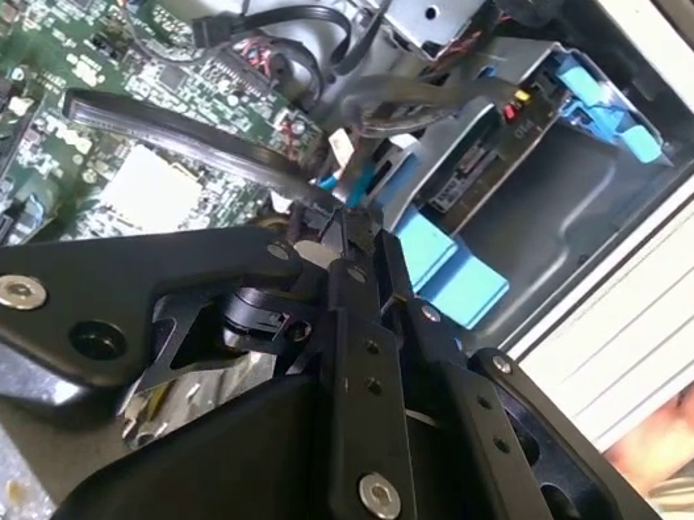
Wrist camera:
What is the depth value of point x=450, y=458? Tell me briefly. I'd estimate 0.083 m.
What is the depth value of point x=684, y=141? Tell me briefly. I'd estimate 0.186 m.
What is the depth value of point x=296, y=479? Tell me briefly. I'd estimate 0.069 m.
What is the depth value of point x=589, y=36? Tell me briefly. I'd estimate 0.177 m.
